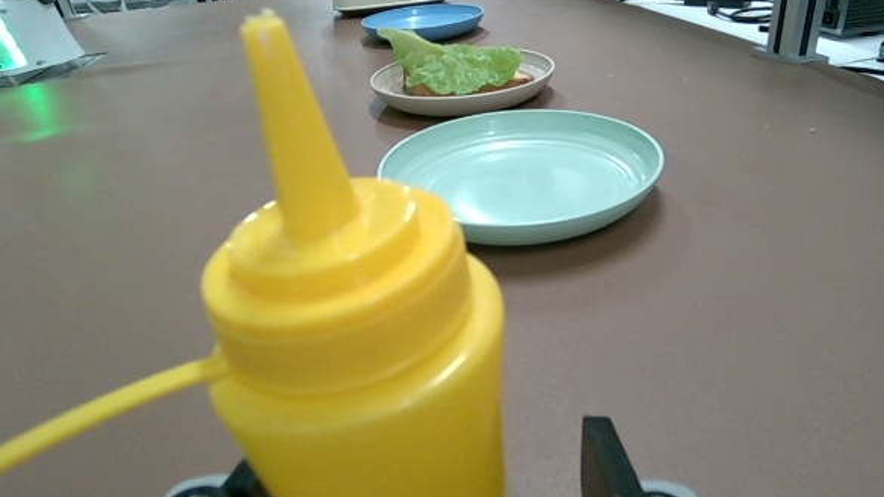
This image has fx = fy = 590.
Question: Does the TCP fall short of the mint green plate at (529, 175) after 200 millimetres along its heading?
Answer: yes

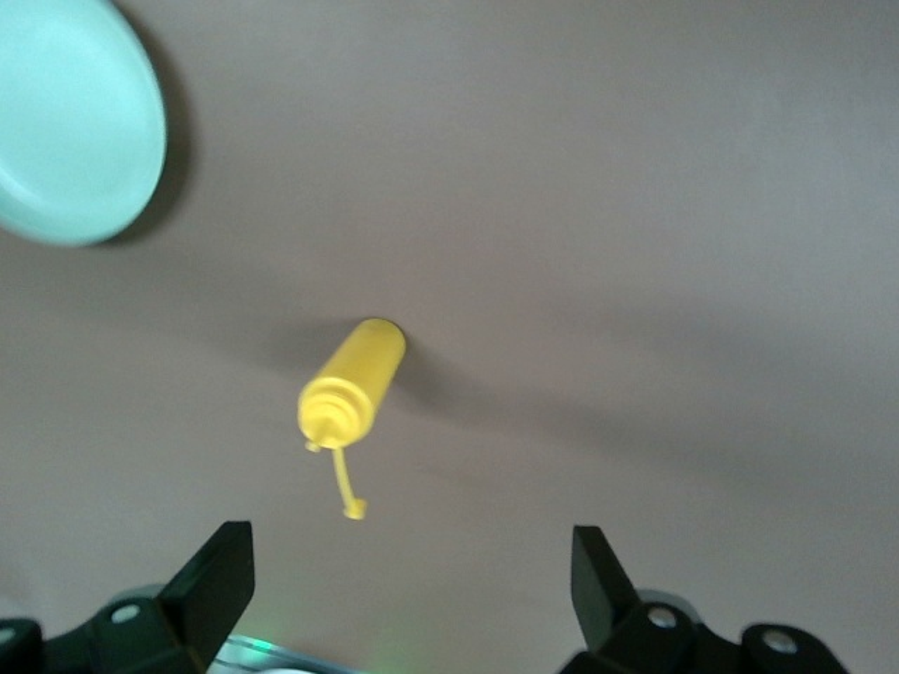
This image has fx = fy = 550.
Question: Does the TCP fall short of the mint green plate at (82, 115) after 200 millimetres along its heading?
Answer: yes

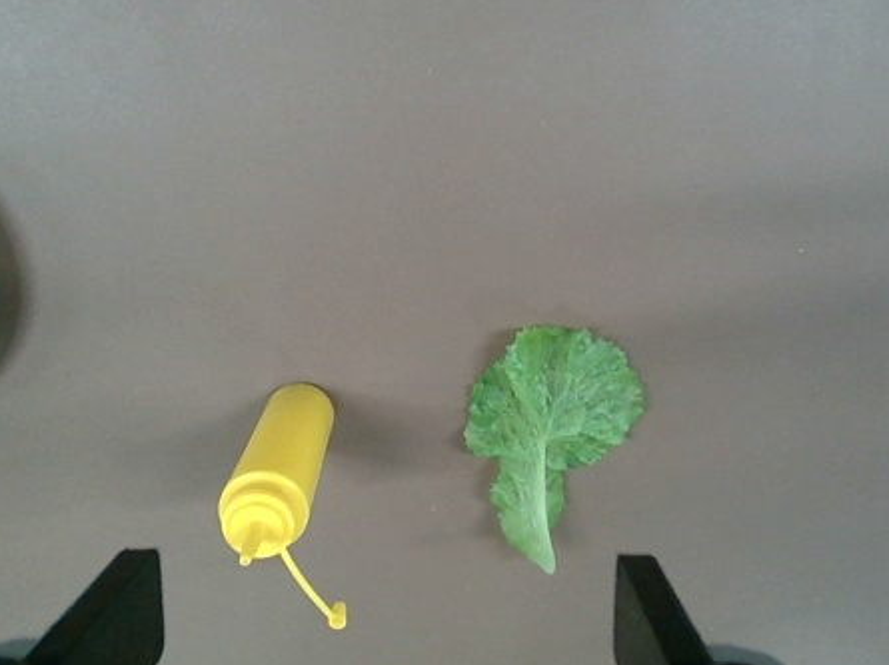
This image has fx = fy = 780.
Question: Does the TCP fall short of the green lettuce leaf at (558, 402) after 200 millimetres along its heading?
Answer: yes

